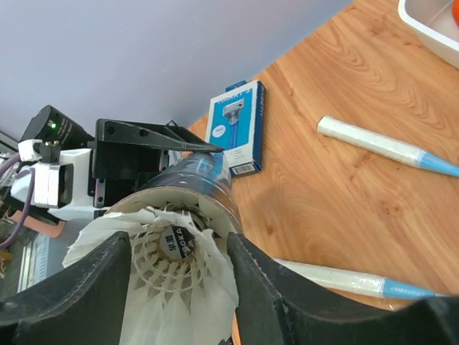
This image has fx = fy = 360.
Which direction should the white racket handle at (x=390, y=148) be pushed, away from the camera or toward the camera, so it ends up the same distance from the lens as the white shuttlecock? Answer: toward the camera
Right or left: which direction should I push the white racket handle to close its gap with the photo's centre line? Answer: left
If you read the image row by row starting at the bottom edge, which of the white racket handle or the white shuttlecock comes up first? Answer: the white shuttlecock
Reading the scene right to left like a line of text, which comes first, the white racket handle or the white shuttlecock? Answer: the white racket handle
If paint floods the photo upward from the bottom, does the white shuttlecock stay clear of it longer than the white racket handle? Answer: no
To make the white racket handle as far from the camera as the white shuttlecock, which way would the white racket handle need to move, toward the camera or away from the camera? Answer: toward the camera
